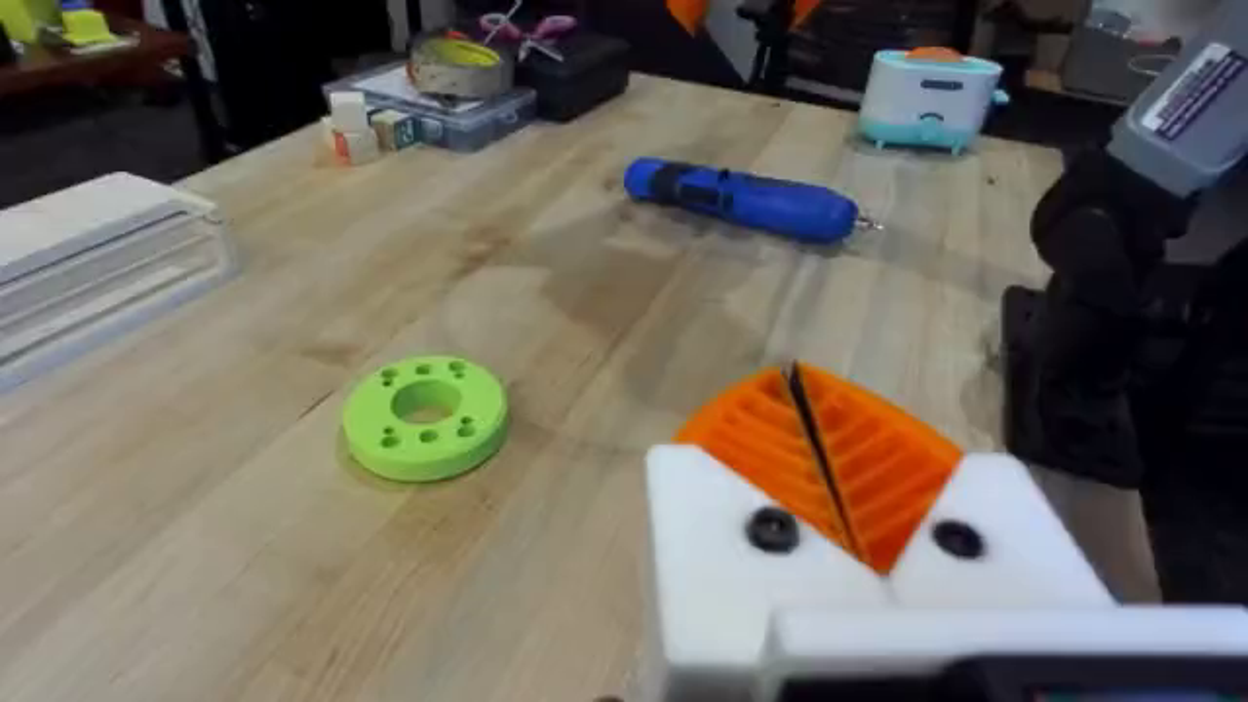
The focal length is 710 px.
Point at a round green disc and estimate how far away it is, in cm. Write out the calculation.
Pixel: (426, 408)
Opposite edges: (344, 419), (506, 419)
Span in pixels = 506 - 344 = 162 px
Physical span ≈ 8.5 cm
Distance = focal length * physical span / span in pixels = 710 * 8.5 / 162 = 37.3 cm
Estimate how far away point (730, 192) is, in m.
0.606
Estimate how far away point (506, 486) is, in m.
0.372
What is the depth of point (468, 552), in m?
0.338
